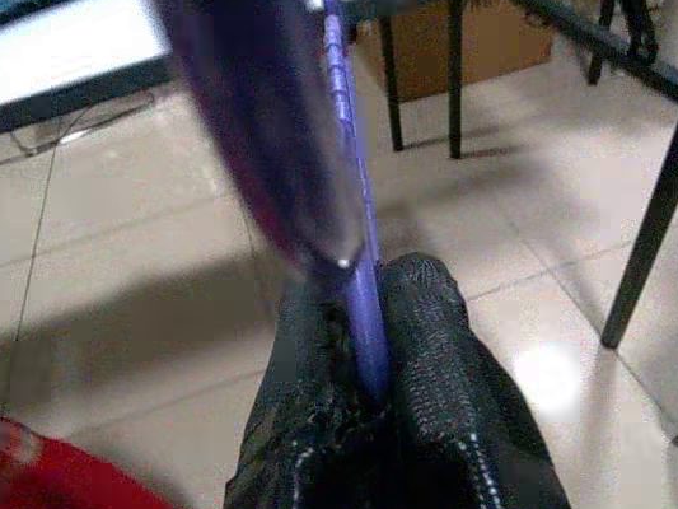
Between the spot at [422, 331] and the spot at [637, 490], the one closer to the camera is the spot at [422, 331].
Measured from the camera, the spot at [242, 468] is 6.2 cm away.
The actual distance between the spot at [242, 468] and the spot at [191, 479] is close to 91.1 cm.
Of the pair the spot at [191, 479] and the spot at [482, 285], the one farther out is the spot at [482, 285].
Weighing the spot at [27, 107] against the spot at [664, 182] for camera distance, the nearer is the spot at [27, 107].
As the crow flies, the spot at [422, 331] to the spot at [27, 107] is 40.0 cm.
